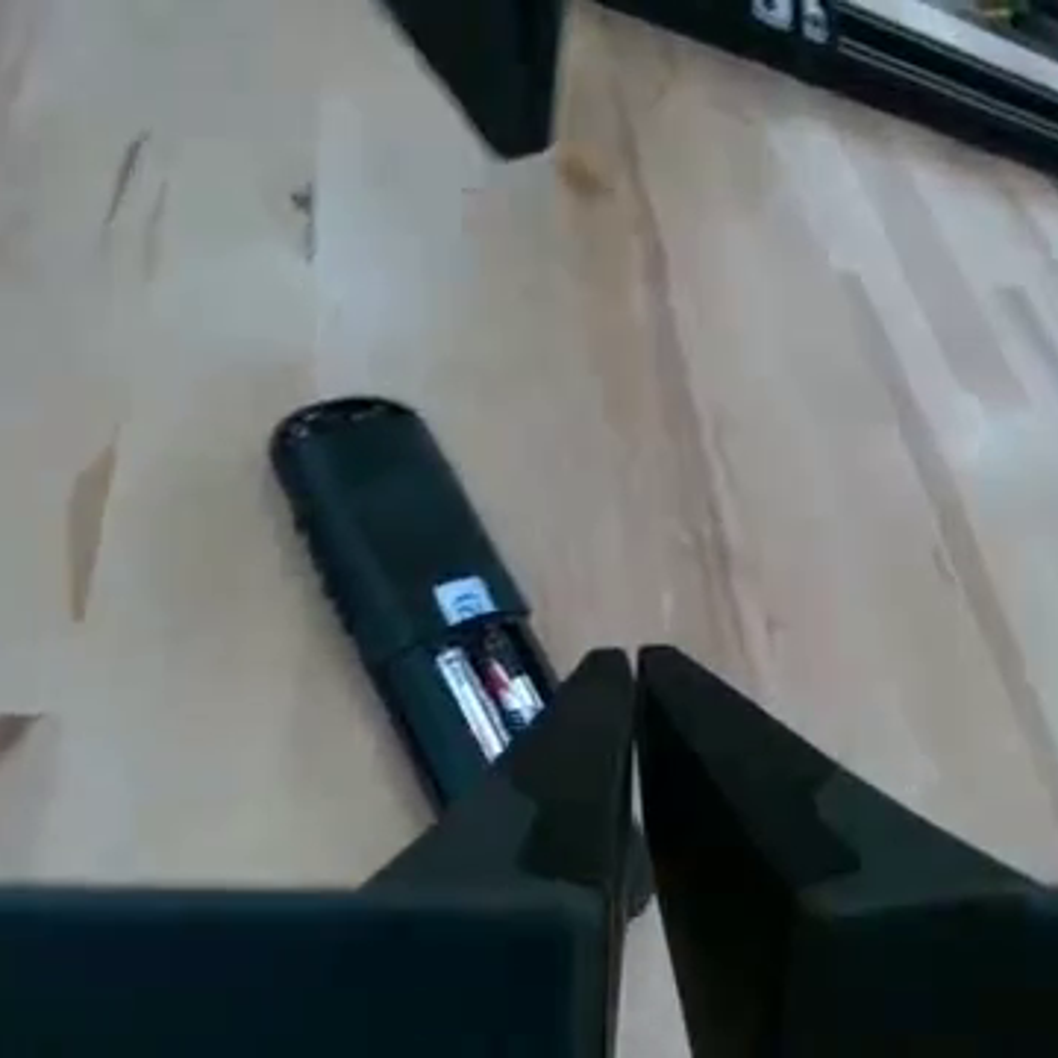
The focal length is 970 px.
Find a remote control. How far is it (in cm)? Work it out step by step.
Location: (409, 598)
Edge pixels: (342, 624), (494, 549)
Apparent span = √((494 - 342)² + (624 - 549)²) = 169 px
Actual span ≈ 3.8 cm
Distance = focal length · actual span / apparent span = 970 · 3.8 / 169 = 21.8 cm
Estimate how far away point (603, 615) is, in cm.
24.7
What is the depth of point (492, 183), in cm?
34.1
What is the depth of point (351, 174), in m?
0.313
